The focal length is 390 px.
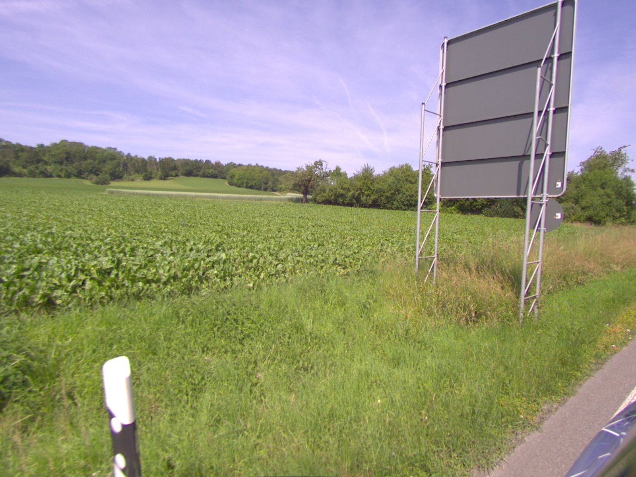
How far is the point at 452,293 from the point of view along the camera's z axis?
6.52 metres

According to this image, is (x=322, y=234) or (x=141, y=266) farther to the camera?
(x=322, y=234)

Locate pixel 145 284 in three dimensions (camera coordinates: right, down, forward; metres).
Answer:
(-2.81, 0.71, 6.27)

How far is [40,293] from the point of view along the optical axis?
16.0 feet

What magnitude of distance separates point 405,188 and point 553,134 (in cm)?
5281

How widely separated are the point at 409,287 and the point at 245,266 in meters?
3.45

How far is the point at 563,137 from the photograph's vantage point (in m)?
7.04

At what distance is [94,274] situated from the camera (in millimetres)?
6305

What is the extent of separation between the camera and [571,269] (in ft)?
37.1

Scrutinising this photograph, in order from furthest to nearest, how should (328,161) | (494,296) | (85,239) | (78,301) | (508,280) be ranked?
(328,161) > (85,239) > (508,280) > (494,296) > (78,301)

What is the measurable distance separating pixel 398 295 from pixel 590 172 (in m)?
61.9

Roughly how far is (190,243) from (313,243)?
14.7ft

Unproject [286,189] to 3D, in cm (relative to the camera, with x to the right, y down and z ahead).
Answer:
(-568, -845, 7081)

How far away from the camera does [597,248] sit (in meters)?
18.6

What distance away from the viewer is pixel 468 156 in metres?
8.34

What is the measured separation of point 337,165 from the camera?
66453 millimetres

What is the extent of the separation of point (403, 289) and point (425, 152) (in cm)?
292

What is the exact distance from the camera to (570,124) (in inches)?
273

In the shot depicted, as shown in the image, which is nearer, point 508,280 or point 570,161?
point 570,161

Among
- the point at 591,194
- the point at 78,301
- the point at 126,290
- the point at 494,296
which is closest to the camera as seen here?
the point at 78,301

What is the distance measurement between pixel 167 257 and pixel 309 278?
2899 millimetres

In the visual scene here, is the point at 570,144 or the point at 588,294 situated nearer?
the point at 570,144

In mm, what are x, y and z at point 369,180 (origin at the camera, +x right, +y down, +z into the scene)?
(7911, -8657, 61170)
